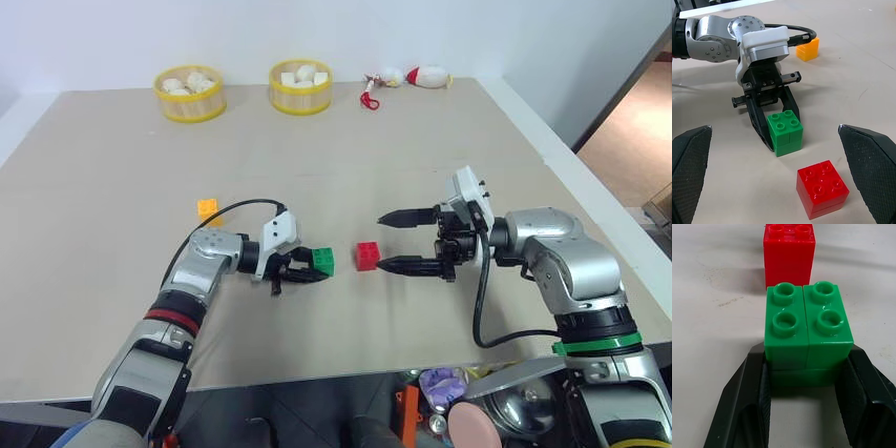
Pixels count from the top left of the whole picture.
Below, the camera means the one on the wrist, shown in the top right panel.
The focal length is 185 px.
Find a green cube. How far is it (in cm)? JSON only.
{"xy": [784, 130], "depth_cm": 19.5}
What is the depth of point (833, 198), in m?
0.147
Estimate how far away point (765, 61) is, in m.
0.205
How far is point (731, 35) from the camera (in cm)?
25.3
